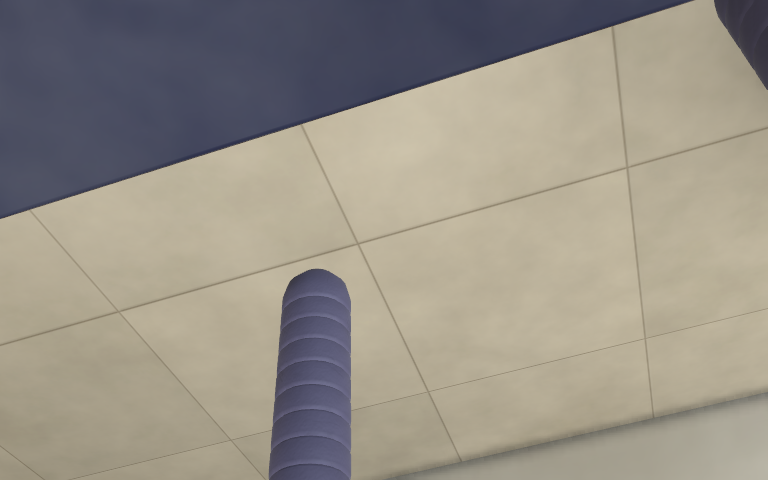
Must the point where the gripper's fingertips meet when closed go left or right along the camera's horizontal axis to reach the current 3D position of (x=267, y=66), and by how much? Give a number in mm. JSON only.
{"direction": "left", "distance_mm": 24}

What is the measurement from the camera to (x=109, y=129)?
0.156 m

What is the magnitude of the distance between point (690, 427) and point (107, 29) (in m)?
1.681

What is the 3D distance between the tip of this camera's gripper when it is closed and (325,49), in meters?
0.016

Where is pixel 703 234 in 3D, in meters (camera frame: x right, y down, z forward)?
(0.555, -0.010, 1.243)

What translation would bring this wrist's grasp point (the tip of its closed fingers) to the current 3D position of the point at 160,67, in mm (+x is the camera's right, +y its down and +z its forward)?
(-45, -1, 10)

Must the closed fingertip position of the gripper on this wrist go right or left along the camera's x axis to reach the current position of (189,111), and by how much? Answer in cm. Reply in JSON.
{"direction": "left", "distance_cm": 4.1}

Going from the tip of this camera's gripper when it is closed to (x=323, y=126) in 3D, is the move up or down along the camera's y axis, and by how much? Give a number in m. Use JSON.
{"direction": "up", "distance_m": 0.130}

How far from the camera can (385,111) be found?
1031 millimetres

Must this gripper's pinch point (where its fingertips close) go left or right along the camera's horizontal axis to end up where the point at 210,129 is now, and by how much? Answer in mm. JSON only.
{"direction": "left", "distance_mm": 38}

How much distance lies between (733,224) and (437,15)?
4.064 feet

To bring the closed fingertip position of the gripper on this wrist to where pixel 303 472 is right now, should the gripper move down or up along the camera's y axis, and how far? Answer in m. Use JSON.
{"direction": "down", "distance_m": 0.080}

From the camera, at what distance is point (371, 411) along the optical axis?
1.532m

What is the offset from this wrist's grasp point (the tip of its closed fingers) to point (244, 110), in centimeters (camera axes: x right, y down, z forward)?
(-3.0, 0.7, 1.8)

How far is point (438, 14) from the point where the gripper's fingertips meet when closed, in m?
0.017

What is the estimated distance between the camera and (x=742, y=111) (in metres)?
1.074

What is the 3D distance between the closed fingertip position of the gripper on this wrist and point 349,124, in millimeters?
917

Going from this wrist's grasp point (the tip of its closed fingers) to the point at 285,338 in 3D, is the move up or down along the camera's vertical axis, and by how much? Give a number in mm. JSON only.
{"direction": "down", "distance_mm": 57}

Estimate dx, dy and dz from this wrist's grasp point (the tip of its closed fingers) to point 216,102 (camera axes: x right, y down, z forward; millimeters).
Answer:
(-35, 5, 16)

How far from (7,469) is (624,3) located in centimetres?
177.8
